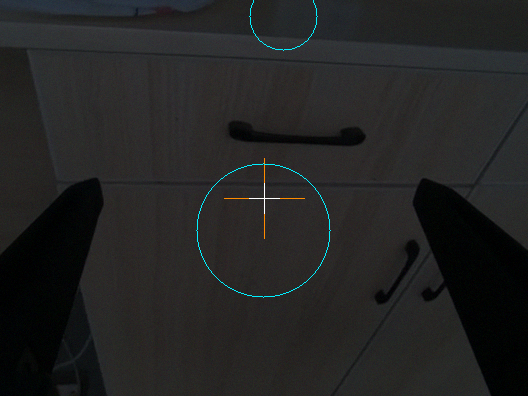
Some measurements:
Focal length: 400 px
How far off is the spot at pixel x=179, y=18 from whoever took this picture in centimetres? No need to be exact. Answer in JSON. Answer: {"result_cm": 32}
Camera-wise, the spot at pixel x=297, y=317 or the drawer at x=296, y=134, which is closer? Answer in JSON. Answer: {"result": "drawer at x=296, y=134"}
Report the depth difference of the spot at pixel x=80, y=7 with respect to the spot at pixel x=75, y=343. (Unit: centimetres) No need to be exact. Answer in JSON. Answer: {"result_cm": -74}
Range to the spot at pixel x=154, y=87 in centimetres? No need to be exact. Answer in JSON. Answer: {"result_cm": 34}
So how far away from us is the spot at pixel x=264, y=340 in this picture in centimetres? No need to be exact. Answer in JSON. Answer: {"result_cm": 65}
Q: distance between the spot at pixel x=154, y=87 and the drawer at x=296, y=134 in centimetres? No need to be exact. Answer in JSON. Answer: {"result_cm": 15}
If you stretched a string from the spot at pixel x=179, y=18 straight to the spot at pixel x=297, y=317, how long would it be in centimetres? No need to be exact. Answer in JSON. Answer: {"result_cm": 46}
